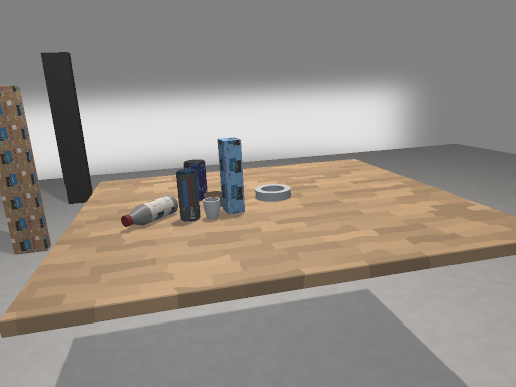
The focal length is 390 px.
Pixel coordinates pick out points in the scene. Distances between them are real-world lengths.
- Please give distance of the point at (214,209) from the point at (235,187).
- Around 8.8 centimetres
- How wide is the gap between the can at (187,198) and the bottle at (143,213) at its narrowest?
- Around 3.4 centimetres
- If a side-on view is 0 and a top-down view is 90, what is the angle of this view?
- Around 15°
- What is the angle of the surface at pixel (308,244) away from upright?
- Around 90°
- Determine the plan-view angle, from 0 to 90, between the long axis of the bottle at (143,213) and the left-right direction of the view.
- Around 58°
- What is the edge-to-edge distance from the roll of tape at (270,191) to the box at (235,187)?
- Around 8.3 centimetres
